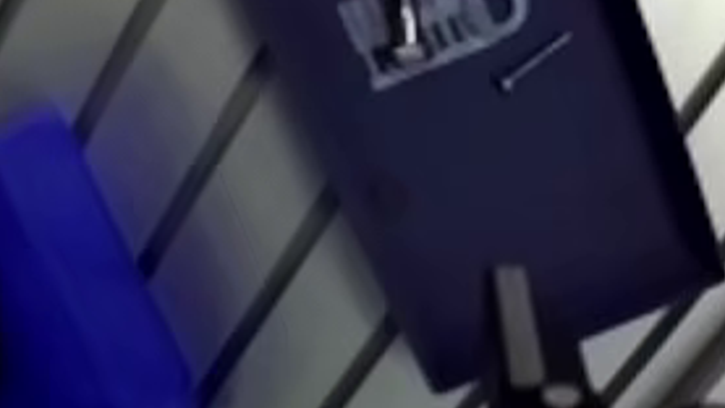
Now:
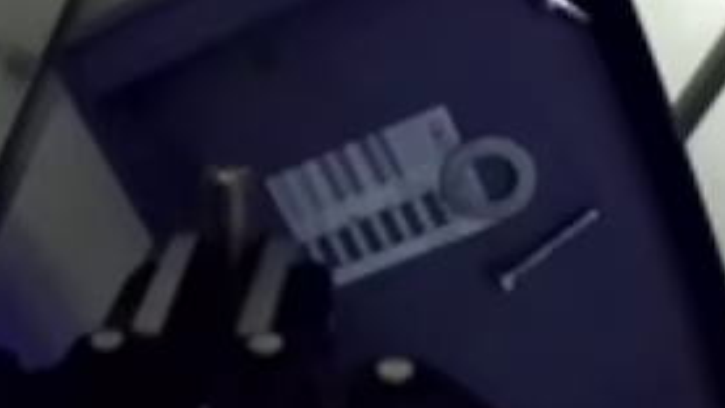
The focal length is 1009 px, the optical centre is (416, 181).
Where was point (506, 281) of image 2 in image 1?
[506, 83]
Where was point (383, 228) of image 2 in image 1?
[418, 43]
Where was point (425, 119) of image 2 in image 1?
out of view
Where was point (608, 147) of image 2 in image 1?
out of view
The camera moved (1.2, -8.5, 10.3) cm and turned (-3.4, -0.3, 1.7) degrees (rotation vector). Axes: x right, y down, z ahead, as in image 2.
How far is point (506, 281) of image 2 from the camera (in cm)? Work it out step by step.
Same point in image 1: (506, 83)
Lens distortion: small
Without the rotation = (506, 83) rotated by (3.4, 0.3, -1.7) degrees = (508, 19)
Shift in y = 19 - 281 = -262 px
Pixels from centre = 19 - 181 = -162 px
Depth = (focal length · move down - pixels from centre · move ahead) / shift = (1009 · (-8.5) - (-162) · 10.3) / (-262) = (-8576.5 - (-1668.6)) / (-262) = -6907.9 / (-262) = 26.4 cm
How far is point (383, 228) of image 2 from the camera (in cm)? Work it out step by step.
Same point in image 1: (418, 43)
Lens distortion: small
Without the rotation = (418, 43) rotated by (3.4, 0.3, -1.7) degrees = (418, -19)
Shift in y = -19 - 228 = -247 px
Pixels from centre = -19 - 181 = -200 px
Depth = (focal length · move down - pixels from centre · move ahead) / shift = (1009 · (-8.5) - (-200) · 10.3) / (-247) = (-8576.5 - (-2060)) / (-247) = -6516.5 / (-247) = 26.4 cm
